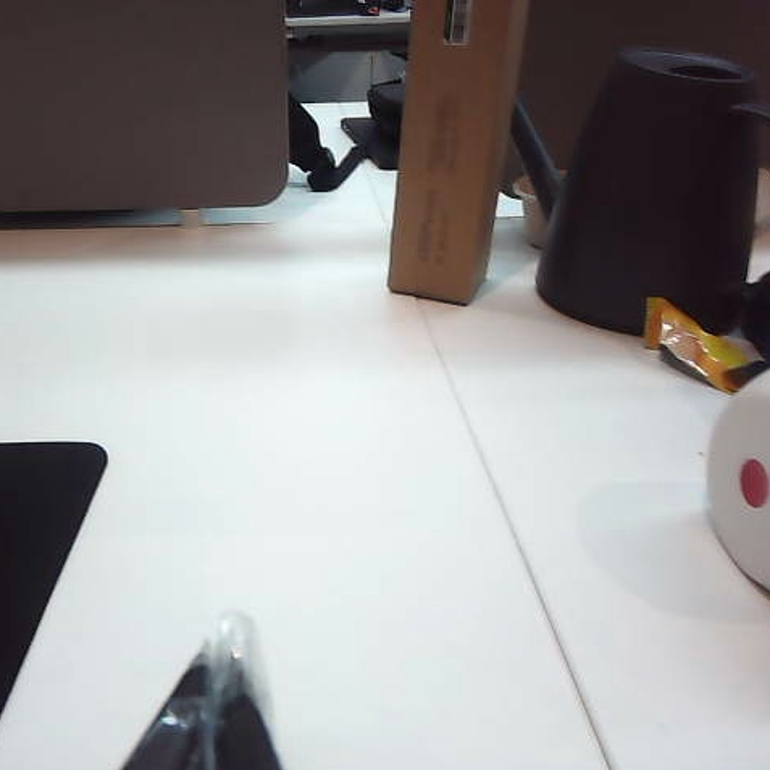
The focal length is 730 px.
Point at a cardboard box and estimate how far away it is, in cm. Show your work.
Location: (452, 146)
Endpoints: (400, 141), (506, 154)
Size in the image = sqrt((506 - 400)^2 + (154 - 141)^2) = 107 px
Real size: about 7.6 cm
Distance = focal length * real size / size in the image = 730 * 7.6 / 107 = 51.9 cm
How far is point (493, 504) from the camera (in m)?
0.356
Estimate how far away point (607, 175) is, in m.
0.500
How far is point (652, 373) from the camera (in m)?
0.467
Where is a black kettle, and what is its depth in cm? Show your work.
Location: (646, 184)
Endpoints: (652, 50), (652, 294)
Size in the image = 294 - 50 = 244 px
Real size: about 16.2 cm
Distance = focal length * real size / size in the image = 730 * 16.2 / 244 = 48.5 cm
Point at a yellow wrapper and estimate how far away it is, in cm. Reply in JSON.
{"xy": [696, 346], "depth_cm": 46.5}
